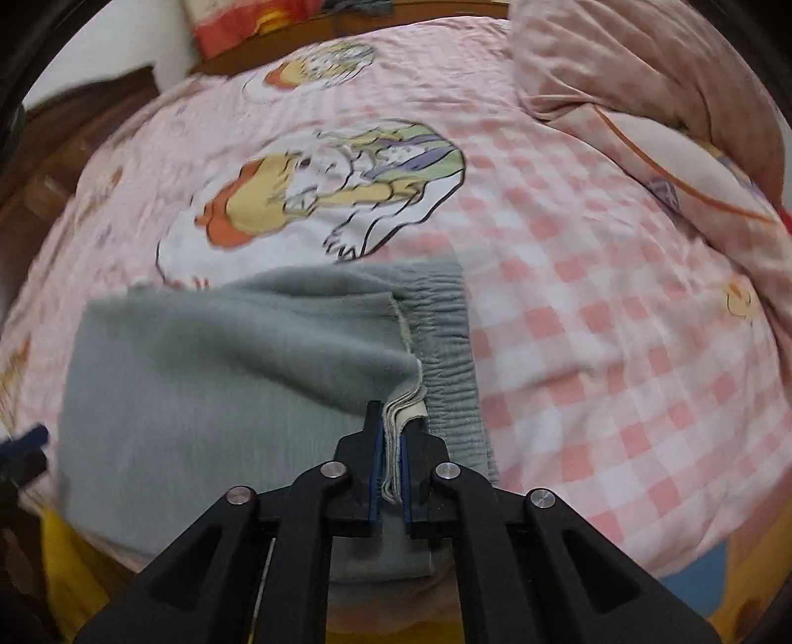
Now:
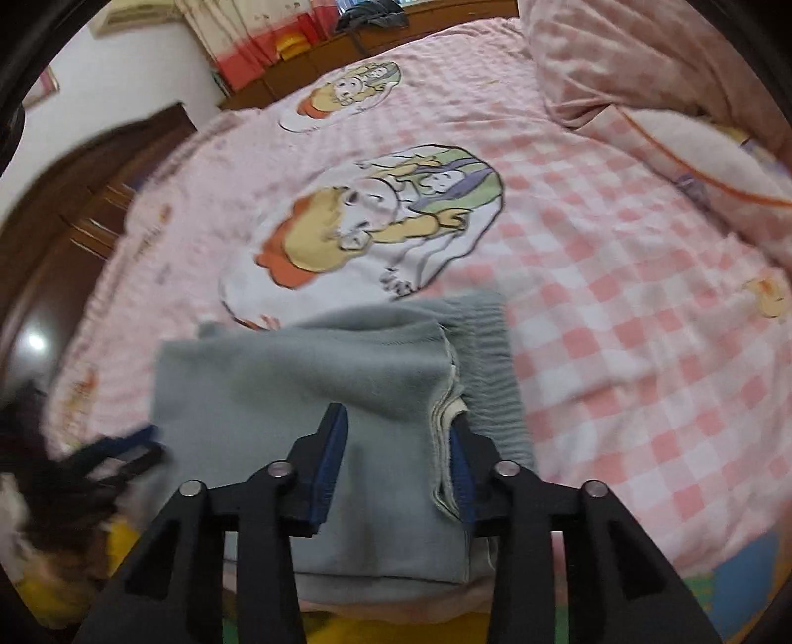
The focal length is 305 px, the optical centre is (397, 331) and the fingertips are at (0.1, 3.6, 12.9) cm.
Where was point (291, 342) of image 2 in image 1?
[222, 306]
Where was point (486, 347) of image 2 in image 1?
[443, 324]
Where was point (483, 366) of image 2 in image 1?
[438, 346]
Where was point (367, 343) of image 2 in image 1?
[309, 313]
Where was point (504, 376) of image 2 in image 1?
[460, 359]
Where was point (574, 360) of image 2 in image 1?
[536, 340]
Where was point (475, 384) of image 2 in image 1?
[429, 366]
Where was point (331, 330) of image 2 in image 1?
[266, 295]
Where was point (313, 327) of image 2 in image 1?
[245, 288]
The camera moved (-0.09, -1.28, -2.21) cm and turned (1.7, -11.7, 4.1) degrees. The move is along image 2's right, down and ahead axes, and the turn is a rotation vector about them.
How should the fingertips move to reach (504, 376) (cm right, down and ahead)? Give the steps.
In image 1: (460, 359)
Lens distortion: too large to triangulate
Depth by eye ≈ 13.4 cm
Right of the camera ≈ 5.0 cm
Down from the camera ≈ 2.1 cm
From the fingertips = (right, down, depth) - fingertips = (5.0, 2.1, 13.4) - (0.1, 3.6, 12.9) = (4.9, -1.5, 0.5) cm
Would the fingertips close on that exact spot? maybe
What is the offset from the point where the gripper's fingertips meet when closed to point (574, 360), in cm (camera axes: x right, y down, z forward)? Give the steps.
In image 1: (536, 340)
Lens distortion: too large to triangulate
Depth by eye ≈ 13.8 cm
Right of the camera ≈ 9.2 cm
Down from the camera ≈ 1.5 cm
From the fingertips = (right, down, depth) - fingertips = (9.2, 1.5, 13.8) - (0.1, 3.6, 12.9) = (9.1, -2.1, 0.9) cm
Would the fingertips close on that exact spot? no
